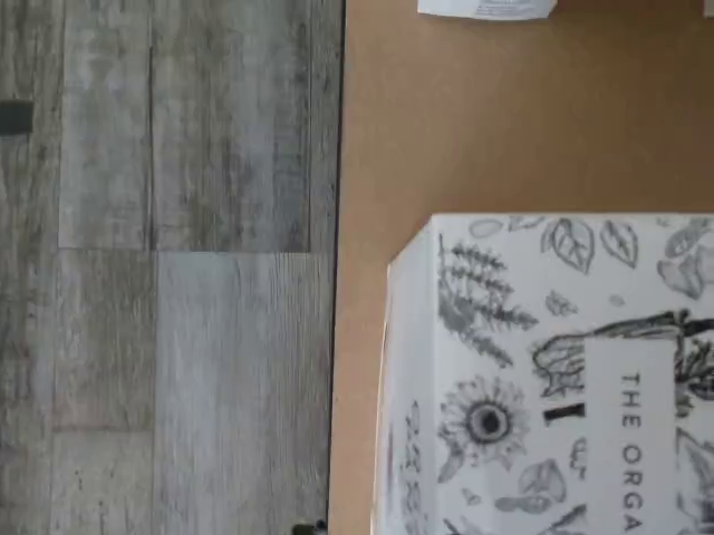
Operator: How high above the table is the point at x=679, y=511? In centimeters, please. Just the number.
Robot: 18.8
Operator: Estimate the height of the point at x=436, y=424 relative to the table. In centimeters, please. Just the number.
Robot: 18.2
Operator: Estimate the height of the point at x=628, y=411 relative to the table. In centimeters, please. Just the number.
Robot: 18.6
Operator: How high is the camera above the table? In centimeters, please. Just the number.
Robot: 29.7
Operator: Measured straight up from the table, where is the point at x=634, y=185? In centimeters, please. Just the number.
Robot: 0.0
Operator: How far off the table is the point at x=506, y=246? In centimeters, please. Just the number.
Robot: 18.4
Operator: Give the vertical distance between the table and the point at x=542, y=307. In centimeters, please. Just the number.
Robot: 18.5
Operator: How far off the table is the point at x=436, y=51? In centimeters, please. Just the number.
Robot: 0.0
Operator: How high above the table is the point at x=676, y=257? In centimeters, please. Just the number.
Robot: 18.5
